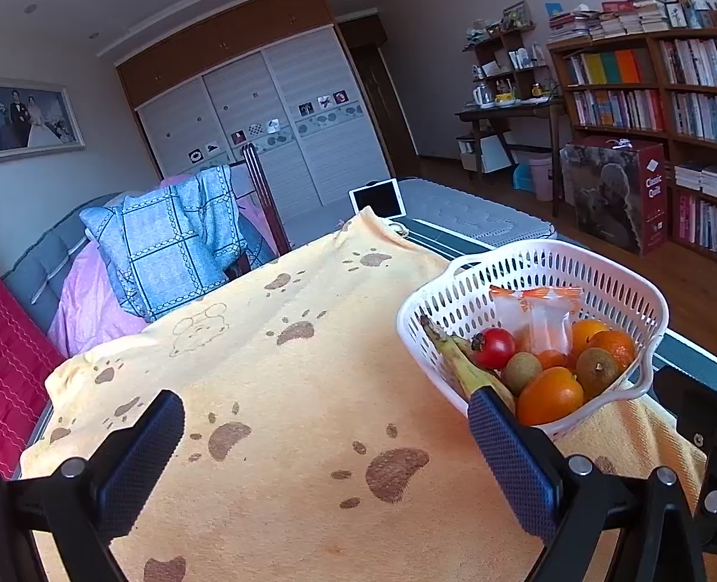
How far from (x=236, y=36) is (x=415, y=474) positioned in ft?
13.439

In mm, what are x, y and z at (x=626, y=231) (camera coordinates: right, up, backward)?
(1392, 301, -1436)

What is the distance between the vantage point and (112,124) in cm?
248.0

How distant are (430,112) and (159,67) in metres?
3.356

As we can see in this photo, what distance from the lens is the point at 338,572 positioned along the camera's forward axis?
0.163 m

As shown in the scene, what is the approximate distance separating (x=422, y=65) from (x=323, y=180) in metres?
2.020

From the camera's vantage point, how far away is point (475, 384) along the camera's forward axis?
169 mm

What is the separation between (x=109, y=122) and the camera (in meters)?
2.426

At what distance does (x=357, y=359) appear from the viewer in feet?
1.096

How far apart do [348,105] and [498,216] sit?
274.5cm

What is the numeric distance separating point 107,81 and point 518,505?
13.529 feet

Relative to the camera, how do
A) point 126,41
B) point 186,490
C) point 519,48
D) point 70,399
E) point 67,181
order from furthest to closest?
point 126,41
point 519,48
point 67,181
point 70,399
point 186,490

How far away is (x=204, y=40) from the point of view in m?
2.828

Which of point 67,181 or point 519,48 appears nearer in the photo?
point 67,181

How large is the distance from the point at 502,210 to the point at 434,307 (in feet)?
4.396

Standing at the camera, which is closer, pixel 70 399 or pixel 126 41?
pixel 70 399

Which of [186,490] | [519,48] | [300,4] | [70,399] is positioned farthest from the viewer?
[300,4]

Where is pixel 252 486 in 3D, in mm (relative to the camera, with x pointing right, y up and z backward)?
(-79, -152, -237)

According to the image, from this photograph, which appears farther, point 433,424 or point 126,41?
point 126,41

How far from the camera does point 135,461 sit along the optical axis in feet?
0.235

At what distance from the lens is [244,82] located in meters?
3.158

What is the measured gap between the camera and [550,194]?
2.314 metres

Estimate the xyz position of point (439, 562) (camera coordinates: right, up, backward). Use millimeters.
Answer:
(50, -152, -154)
